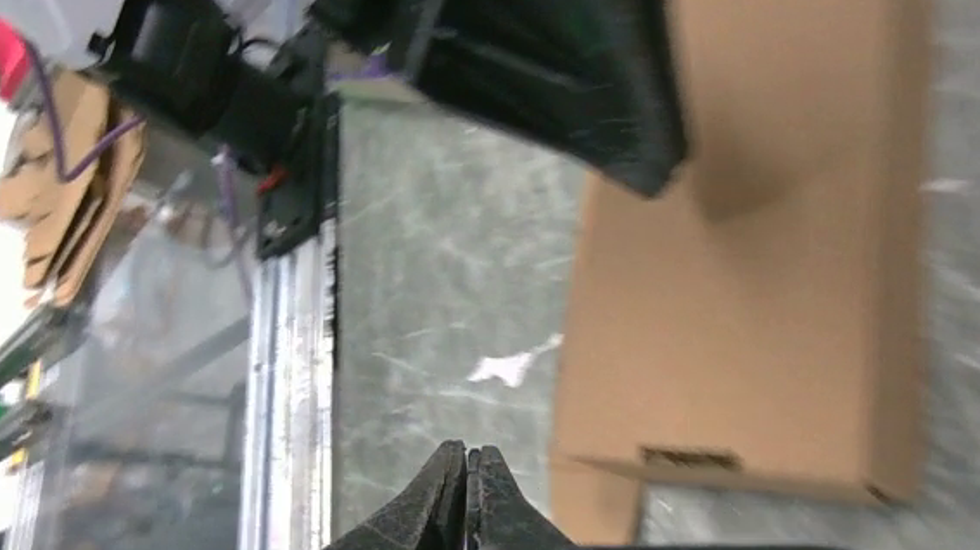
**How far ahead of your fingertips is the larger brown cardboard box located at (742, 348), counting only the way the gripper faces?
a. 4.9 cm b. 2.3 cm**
a

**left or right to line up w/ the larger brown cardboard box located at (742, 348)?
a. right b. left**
a

